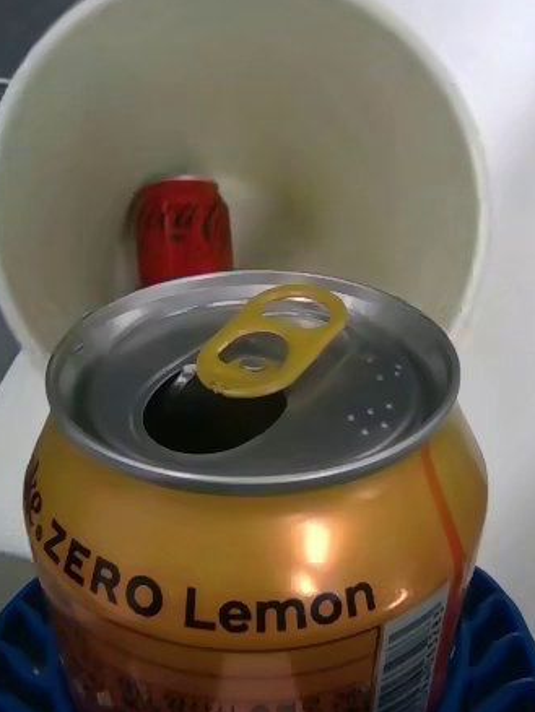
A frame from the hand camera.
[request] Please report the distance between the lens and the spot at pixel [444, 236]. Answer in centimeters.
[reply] 29.9
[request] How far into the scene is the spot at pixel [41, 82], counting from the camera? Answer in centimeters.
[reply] 25.6
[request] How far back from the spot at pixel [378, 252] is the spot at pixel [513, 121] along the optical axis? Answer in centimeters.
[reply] 14.3
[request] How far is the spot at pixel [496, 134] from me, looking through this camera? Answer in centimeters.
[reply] 51.6
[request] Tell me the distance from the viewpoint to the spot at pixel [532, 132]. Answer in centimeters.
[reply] 52.0
